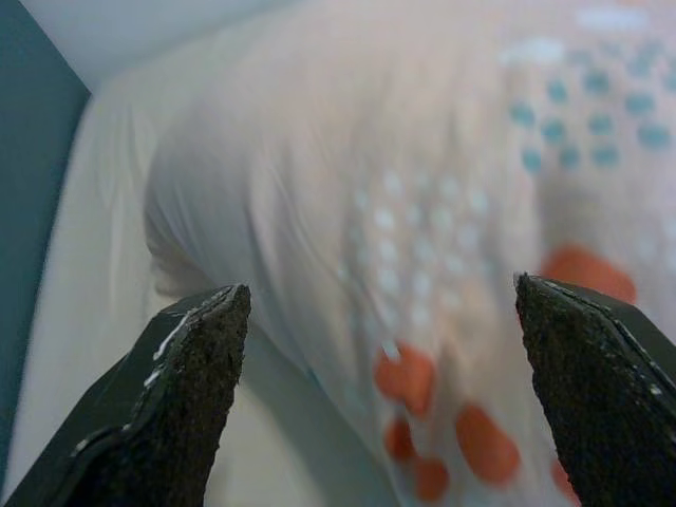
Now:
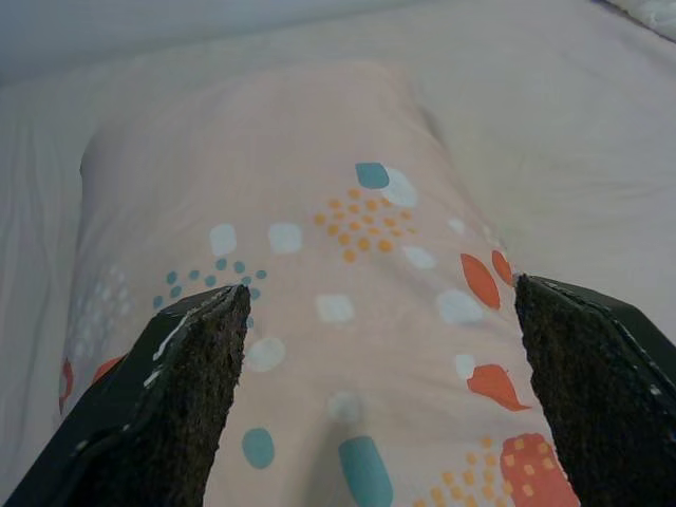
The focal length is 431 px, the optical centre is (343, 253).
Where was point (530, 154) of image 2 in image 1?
out of view
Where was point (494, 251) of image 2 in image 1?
out of view
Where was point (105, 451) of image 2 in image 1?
on the gripper
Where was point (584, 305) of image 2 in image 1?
on the gripper
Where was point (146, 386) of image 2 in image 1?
on the gripper
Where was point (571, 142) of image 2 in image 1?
out of view
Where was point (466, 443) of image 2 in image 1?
out of view
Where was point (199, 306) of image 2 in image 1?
on the gripper
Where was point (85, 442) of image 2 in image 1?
on the gripper
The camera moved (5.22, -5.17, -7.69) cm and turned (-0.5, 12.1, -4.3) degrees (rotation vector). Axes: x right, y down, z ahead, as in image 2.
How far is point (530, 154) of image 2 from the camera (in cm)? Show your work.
In image 1: out of view, so can't triangulate
Depth ≈ 53.1 cm
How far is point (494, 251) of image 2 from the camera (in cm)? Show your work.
In image 1: out of view, so can't triangulate
Depth ≈ 27.0 cm
